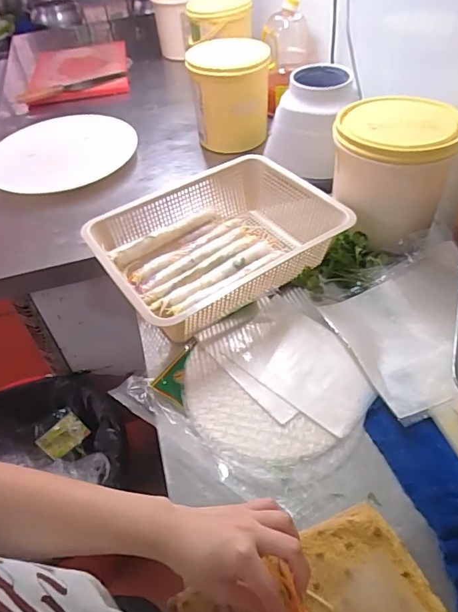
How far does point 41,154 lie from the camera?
1006 mm

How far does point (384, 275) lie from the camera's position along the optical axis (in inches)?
25.59

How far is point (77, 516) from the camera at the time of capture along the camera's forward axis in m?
0.384

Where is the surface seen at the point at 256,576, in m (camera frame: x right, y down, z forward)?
(0.022, 0.223, 0.374)

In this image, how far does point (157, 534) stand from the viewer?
0.386 m

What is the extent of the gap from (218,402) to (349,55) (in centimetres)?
81.3

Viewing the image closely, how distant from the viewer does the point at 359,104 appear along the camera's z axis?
66.6 centimetres

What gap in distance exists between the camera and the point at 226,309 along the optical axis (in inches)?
23.73

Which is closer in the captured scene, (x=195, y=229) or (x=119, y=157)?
(x=195, y=229)

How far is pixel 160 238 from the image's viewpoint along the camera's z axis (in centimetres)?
69.2

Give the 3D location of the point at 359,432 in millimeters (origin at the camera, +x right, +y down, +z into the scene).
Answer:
(148, 143, 515)

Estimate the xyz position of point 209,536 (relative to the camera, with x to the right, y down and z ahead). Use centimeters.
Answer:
(-1.7, 19.5, 38.3)

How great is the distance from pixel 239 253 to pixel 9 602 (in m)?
0.535

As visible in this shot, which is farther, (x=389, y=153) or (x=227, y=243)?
(x=227, y=243)

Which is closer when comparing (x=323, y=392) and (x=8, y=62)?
(x=323, y=392)

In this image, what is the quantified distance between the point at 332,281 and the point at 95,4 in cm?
180.9

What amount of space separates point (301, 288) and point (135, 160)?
1.809ft

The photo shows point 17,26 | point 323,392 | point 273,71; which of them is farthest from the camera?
point 17,26

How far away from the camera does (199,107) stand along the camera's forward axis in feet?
3.212

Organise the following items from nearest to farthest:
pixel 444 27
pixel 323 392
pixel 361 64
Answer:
pixel 323 392 → pixel 444 27 → pixel 361 64

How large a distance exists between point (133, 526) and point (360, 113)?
1.956 ft

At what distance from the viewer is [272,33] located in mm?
975

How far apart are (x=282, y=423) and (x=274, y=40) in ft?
2.915
